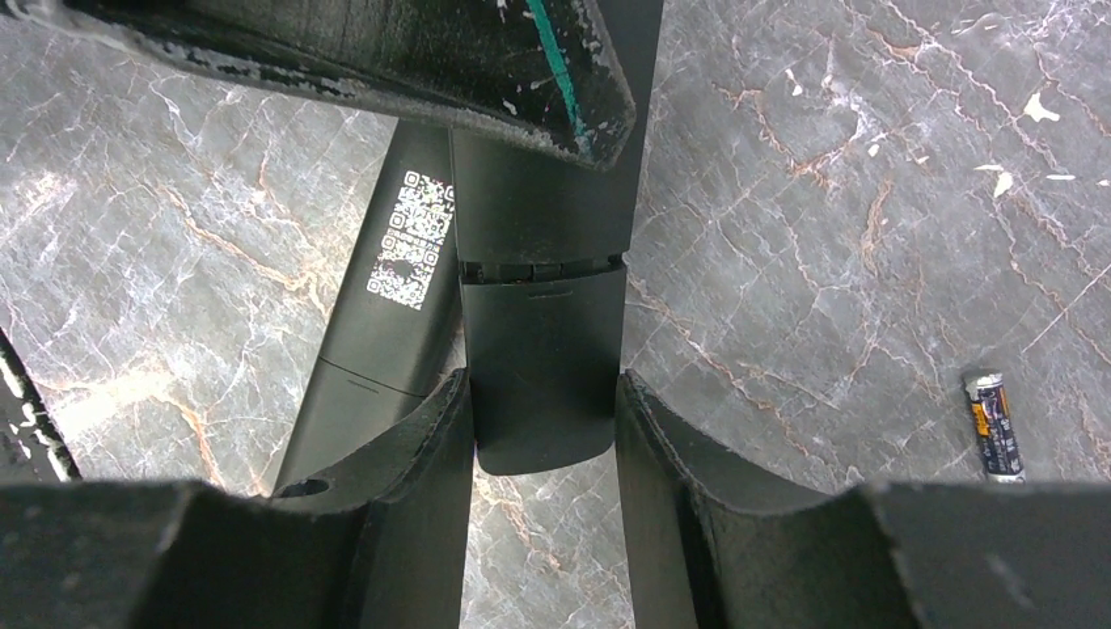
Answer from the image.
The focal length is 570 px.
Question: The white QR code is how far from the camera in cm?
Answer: About 17.7 cm.

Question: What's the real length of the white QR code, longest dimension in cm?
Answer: About 4.0 cm.

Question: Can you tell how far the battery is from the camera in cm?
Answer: About 17.6 cm.

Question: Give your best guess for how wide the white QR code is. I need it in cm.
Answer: About 1.8 cm.

